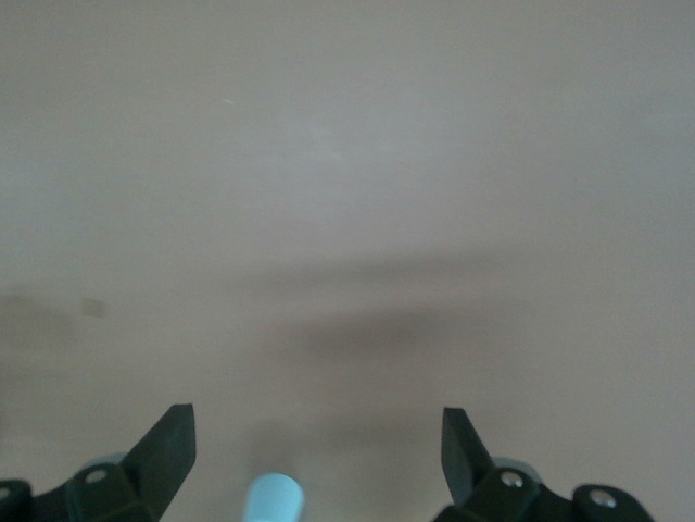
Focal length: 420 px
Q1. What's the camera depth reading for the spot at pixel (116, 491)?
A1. About 10.2 cm.

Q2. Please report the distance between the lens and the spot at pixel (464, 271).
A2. 54.5 cm, roughly.

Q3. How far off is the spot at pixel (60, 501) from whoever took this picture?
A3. The depth is 10.1 cm.

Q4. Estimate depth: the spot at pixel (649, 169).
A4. Estimated at 52.5 cm.

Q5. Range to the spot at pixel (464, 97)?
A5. The spot at pixel (464, 97) sits about 51.4 cm away.

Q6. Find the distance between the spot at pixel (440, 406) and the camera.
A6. Depth: 57.2 cm.

